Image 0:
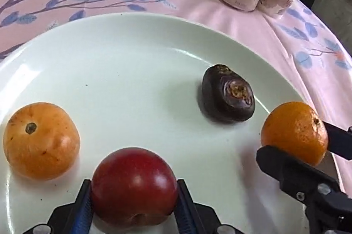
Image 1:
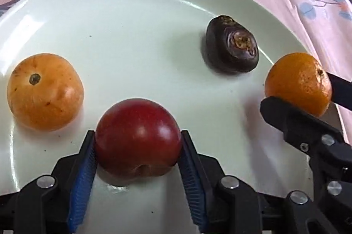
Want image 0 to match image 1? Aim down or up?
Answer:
Down.
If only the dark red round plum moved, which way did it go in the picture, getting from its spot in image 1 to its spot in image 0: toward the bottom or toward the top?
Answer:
Toward the bottom.
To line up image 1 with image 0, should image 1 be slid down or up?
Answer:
Down.
